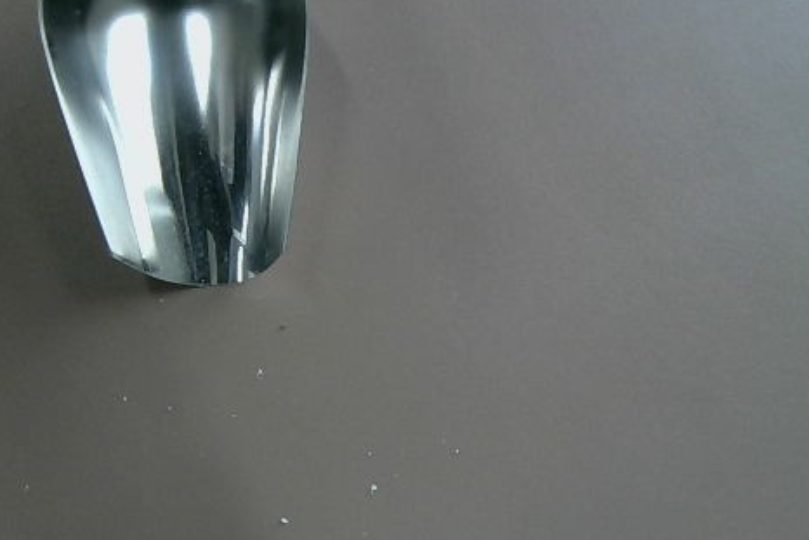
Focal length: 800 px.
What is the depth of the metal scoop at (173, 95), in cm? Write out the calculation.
Actual span ~ 8.9 cm
Edges: (58, 95), (302, 95)
Span in pixels = 302 - 58 = 244 px
Distance = focal length * actual span / span in pixels = 800 * 8.9 / 244 = 29.2 cm
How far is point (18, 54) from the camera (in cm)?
32.7
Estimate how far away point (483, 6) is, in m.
0.332
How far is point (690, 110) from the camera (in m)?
0.337
